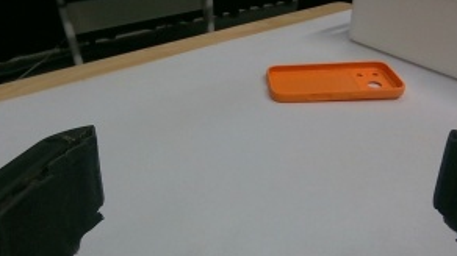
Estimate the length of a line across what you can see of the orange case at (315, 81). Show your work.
True size ~ 15.6 cm
Opposite edges: (268, 83), (401, 79)
Size in pixels = sqrt((401 - 268)**2 + (83 - 79)**2) = 133 px
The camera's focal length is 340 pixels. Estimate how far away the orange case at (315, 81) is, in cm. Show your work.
Distance from the camera = focal length * true size / size in pixels = 340 * 15.6 / 133 = 39.9 cm
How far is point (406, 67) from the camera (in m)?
0.449
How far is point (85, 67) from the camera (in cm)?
50.5
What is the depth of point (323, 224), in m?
0.243
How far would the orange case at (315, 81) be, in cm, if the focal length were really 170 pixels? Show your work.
Distance from the camera = focal length * true size / size in pixels = 170 * 15.6 / 133 = 19.9 cm
